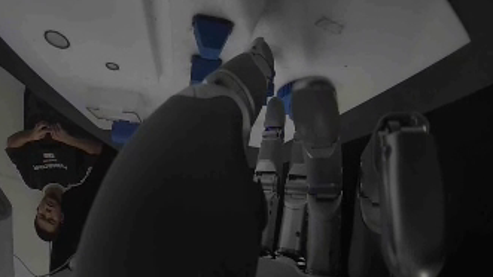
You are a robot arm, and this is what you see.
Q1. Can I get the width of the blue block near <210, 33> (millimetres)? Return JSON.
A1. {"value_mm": 18}

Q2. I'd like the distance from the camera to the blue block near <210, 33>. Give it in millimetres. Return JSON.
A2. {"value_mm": 106}

